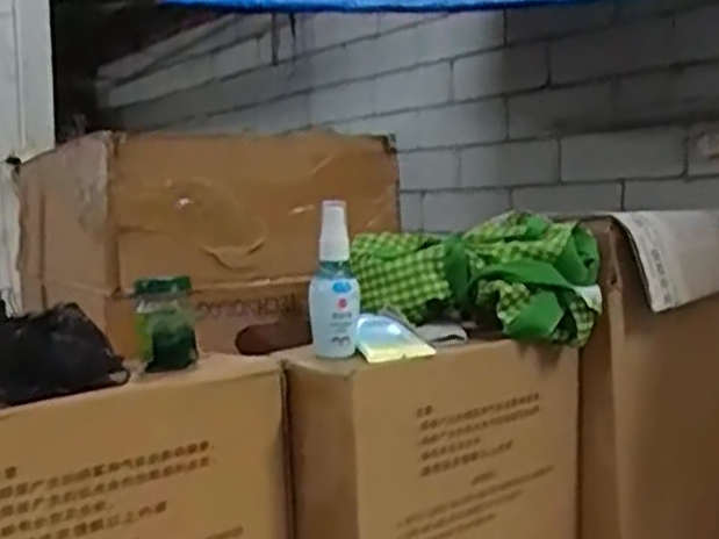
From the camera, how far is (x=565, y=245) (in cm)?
77.0

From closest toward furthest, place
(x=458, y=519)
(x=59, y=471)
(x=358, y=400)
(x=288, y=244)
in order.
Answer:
(x=59, y=471) < (x=358, y=400) < (x=458, y=519) < (x=288, y=244)

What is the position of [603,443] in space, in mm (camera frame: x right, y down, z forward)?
(221, 157, 813)

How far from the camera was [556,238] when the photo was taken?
2.562ft

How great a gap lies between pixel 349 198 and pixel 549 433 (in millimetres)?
318

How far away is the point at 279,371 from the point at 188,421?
0.08 metres

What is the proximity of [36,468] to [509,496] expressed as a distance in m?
0.41

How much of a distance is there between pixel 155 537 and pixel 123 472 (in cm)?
5.5

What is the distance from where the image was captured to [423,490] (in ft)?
2.28

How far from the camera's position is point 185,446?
2.062ft

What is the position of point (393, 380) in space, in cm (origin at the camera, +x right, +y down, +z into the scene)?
(2.5, 8.2, 66.1)

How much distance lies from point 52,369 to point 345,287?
0.23 metres

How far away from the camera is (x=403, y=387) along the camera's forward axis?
66.8 cm

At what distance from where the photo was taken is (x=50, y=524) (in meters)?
0.56

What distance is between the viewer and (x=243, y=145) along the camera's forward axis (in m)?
0.91

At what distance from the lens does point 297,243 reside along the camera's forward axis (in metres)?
0.95

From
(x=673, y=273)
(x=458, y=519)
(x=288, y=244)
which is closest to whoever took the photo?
(x=458, y=519)

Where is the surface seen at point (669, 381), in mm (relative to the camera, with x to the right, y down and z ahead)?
(285, 103, 824)

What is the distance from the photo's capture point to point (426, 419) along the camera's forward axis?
0.69 metres

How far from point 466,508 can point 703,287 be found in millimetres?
315

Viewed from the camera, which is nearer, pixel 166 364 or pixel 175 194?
pixel 166 364

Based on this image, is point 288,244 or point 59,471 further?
point 288,244

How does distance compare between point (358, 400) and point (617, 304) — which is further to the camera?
point (617, 304)
